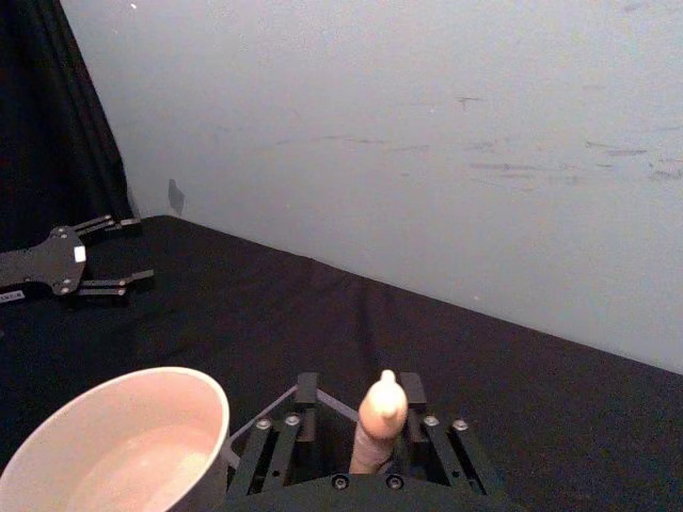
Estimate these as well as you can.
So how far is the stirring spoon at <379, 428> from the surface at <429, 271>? Estimated: 36.5 centimeters.
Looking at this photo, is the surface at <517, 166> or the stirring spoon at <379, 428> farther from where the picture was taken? The surface at <517, 166> is the farther one.
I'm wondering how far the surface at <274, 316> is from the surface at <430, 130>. approx 26.7 centimeters
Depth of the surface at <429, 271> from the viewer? Around 49.1 centimeters.
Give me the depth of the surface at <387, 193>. That's 48.4 centimeters.
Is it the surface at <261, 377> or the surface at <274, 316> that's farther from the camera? The more distant is the surface at <274, 316>.
